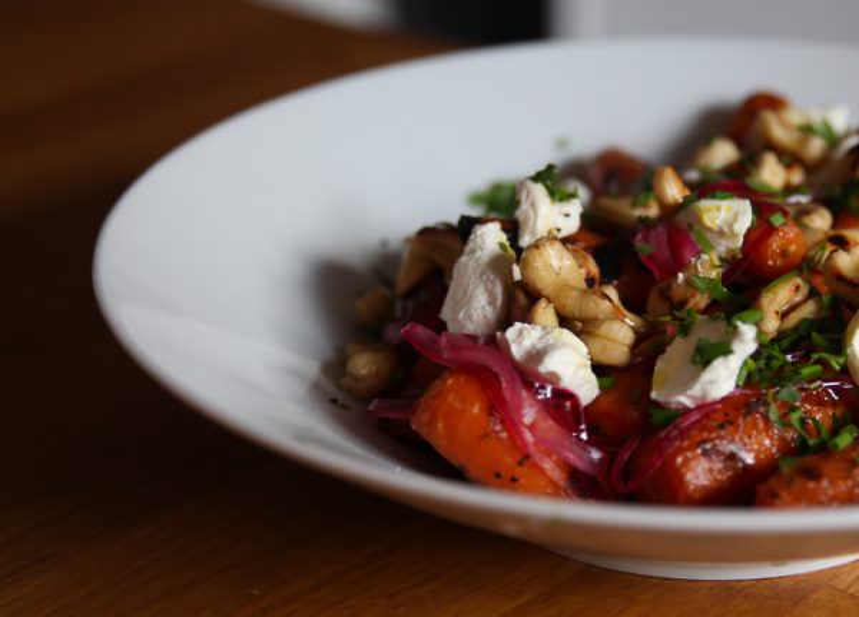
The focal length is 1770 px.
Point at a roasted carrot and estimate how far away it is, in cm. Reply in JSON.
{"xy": [730, 451], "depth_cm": 41.1}
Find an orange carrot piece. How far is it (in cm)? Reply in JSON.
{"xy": [478, 437], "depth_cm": 41.6}
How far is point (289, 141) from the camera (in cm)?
54.1
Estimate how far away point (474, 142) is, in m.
0.580
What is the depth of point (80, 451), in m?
0.476
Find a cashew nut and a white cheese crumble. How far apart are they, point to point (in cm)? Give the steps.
Cashew nut: at (682, 289), depth: about 44.3 cm
White cheese crumble: at (480, 282), depth: about 45.2 cm
Offset in the image plane: about 5.0 cm
Depth offset = 45.2 - 44.3 = 0.9 cm
Distance = sqrt(offset in the image plane^2 + depth offset^2) = sqrt(5.0^2 + 0.9^2) = 5.1 cm
